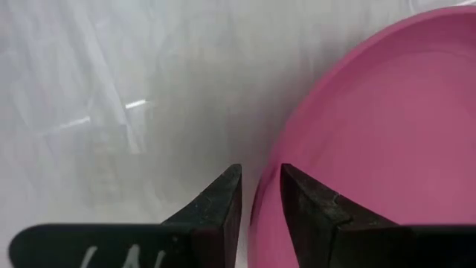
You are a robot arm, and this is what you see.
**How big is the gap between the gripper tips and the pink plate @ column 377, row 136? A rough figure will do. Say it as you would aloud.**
Three inches

